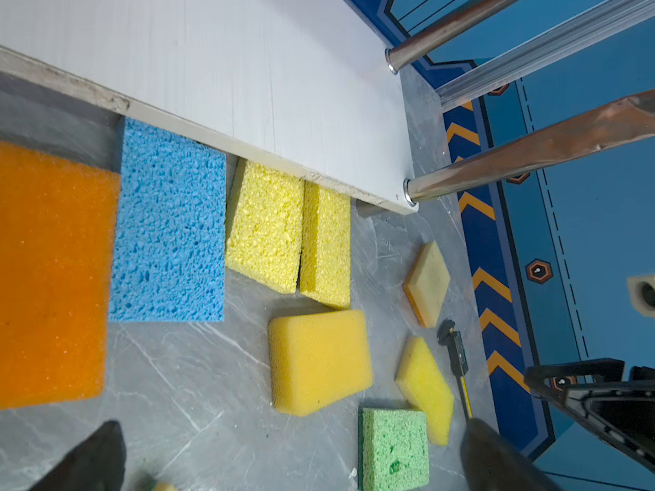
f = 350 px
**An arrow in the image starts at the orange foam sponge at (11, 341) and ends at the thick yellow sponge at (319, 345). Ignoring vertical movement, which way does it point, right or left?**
Right

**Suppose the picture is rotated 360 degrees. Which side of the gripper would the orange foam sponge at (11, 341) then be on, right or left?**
Left

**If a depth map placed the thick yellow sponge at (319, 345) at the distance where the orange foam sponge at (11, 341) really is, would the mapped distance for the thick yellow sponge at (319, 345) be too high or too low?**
Too low

